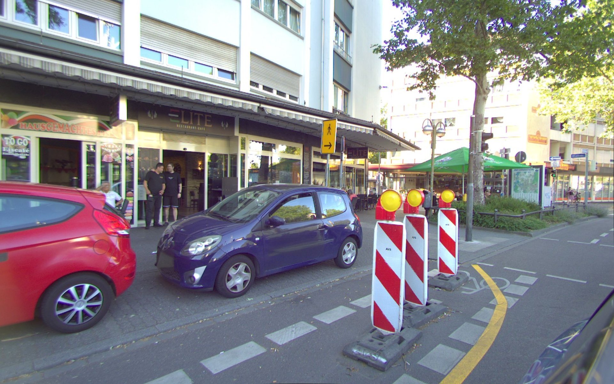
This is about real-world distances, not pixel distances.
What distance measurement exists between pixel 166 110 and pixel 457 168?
13.6 metres

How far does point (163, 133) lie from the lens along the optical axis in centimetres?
988

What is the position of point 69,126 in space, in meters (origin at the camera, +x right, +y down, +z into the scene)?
(-5.69, -1.45, 7.74)

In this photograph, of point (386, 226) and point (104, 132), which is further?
point (386, 226)

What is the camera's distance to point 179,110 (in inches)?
373

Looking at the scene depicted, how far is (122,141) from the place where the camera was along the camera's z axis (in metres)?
8.51

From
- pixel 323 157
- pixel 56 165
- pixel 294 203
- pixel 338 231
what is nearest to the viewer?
pixel 338 231

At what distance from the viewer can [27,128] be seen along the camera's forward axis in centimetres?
721

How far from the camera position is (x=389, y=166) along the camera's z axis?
32.7 meters

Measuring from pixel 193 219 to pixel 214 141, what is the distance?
6.72 m

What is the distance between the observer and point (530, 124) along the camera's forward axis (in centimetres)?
2891

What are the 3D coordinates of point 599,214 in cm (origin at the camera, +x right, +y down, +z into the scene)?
(1461, 123, 1564)

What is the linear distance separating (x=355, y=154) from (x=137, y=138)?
11368mm

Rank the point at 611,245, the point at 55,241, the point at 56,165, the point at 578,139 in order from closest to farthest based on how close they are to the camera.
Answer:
the point at 55,241 < the point at 611,245 < the point at 56,165 < the point at 578,139

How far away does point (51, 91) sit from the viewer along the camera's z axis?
749cm

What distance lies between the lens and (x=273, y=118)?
10931 millimetres

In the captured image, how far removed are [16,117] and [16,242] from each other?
19.8 ft

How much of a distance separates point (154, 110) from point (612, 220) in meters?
18.4

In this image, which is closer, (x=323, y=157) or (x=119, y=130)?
(x=119, y=130)

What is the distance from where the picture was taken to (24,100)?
715 centimetres

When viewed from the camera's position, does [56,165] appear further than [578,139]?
No

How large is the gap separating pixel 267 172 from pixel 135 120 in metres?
11.6

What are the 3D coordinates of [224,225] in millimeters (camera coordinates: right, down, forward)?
(-1063, 486, 4326)
